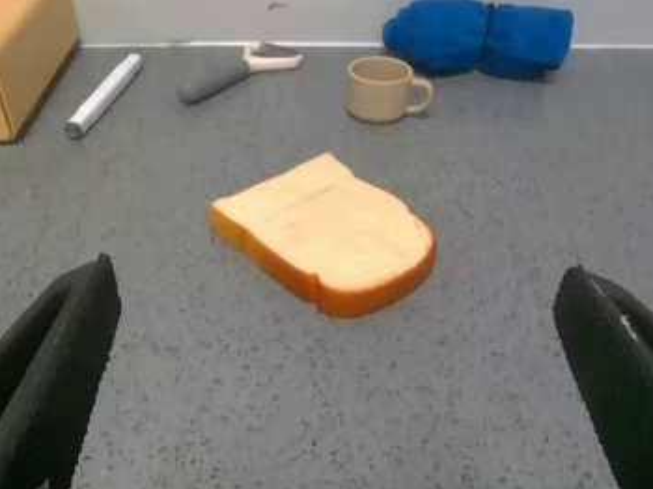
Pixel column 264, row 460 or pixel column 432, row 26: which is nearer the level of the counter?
Pixel column 264, row 460

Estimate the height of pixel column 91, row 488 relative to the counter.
0 mm

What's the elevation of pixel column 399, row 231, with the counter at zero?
20 mm

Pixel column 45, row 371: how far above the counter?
188 mm

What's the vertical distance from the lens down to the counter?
258 mm

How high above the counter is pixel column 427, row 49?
24 mm

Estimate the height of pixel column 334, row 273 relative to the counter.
19 mm

